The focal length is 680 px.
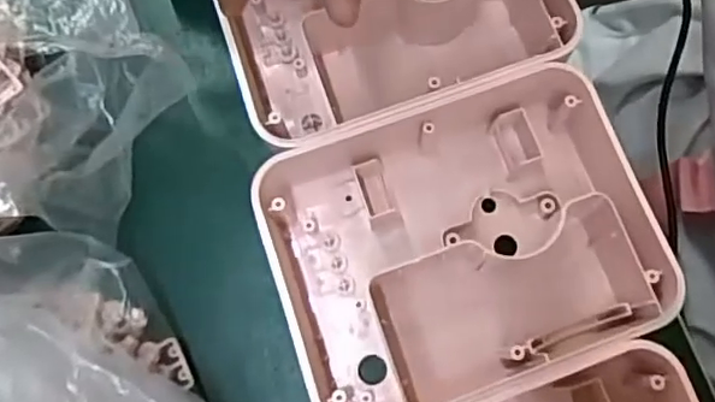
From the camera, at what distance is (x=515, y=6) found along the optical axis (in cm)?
28.1

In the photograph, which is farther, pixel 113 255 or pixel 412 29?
pixel 412 29

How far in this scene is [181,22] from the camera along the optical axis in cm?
31.4

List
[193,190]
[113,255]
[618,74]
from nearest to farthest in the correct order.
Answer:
1. [113,255]
2. [193,190]
3. [618,74]

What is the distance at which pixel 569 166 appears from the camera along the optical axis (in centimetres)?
26.6

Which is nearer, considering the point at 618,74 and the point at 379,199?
the point at 379,199

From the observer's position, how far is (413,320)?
26.5 cm

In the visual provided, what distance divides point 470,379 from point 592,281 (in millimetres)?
59

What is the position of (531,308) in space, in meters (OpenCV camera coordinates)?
(0.066, 0.041, 0.260)

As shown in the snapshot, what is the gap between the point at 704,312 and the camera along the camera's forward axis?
34.5 cm

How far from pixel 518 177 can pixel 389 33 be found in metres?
0.082

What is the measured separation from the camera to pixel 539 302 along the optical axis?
10.23 inches

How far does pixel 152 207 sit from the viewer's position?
0.288 meters

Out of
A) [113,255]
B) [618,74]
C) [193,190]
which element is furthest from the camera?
[618,74]

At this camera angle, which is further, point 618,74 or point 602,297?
point 618,74

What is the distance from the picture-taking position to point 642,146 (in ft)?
1.259

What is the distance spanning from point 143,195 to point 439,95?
0.132 meters

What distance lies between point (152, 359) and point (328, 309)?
64 millimetres

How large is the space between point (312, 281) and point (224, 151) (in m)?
0.065

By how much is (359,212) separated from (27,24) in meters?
0.136

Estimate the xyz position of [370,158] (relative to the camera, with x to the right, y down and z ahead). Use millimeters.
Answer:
(5, -17, 272)

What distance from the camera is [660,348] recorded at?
0.717ft

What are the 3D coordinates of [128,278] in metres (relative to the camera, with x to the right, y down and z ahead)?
(-0.081, 0.027, 0.253)
